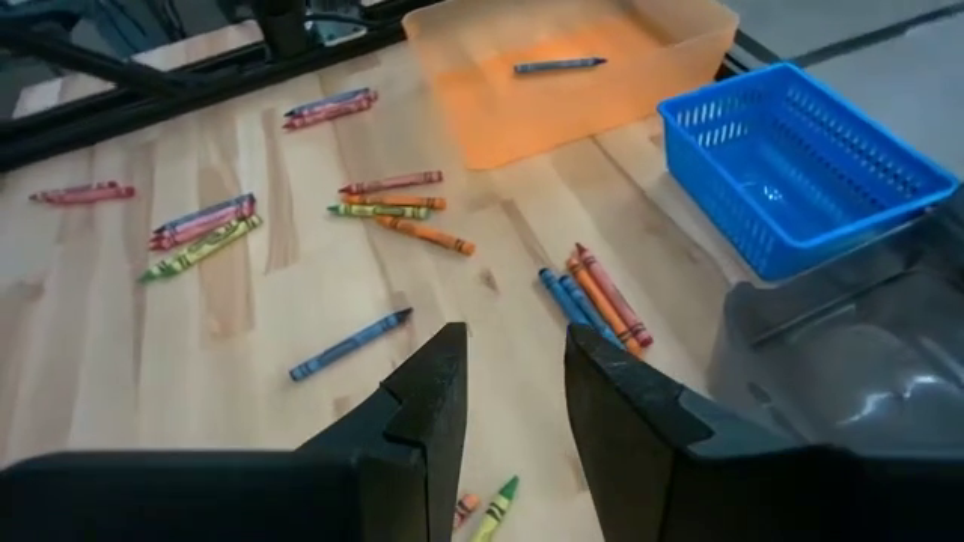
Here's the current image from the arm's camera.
Q: If the red crayon at 591,262 rolls and bumps the orange wax crayon at 410,228, does the orange wax crayon at 410,228 get pushed left or right as the camera sees it?
a) right b) left
A: b
Q: In the camera's view, which way would the orange wax crayon at 410,228 need to slide to line up with the red crayon at 591,262: left or right?
a) left b) right
A: b
